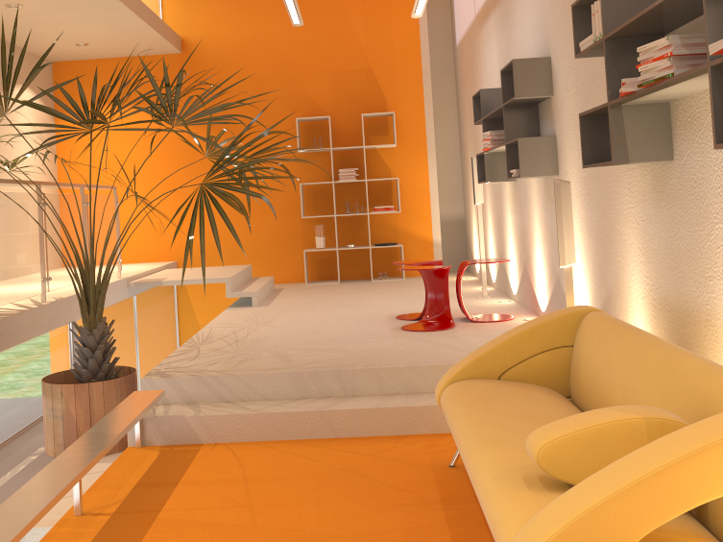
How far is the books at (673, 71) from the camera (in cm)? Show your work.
Edge pixels: (639, 70), (704, 62)
True span ≈ 23.0 cm
Span in pixels = sqrt((704 - 639)^2 + (70 - 62)^2) = 65 px
Focal length ≈ 850 px
Distance = focal length * true span / span in pixels = 850 * 23.0 / 65 = 300.8 cm
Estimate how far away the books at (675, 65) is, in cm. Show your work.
Edge pixels: (637, 69), (706, 60)
True span ≈ 24.5 cm
Span in pixels = sqrt((706 - 637)^2 + (69 - 60)^2) = 70 px
Distance = focal length * true span / span in pixels = 850 * 24.5 / 70 = 297.5 cm
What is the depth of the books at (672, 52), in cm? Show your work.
Edge pixels: (638, 57), (707, 48)
True span ≈ 24.5 cm
Span in pixels = sqrt((707 - 638)^2 + (57 - 48)^2) = 70 px
Distance = focal length * true span / span in pixels = 850 * 24.5 / 70 = 297.5 cm
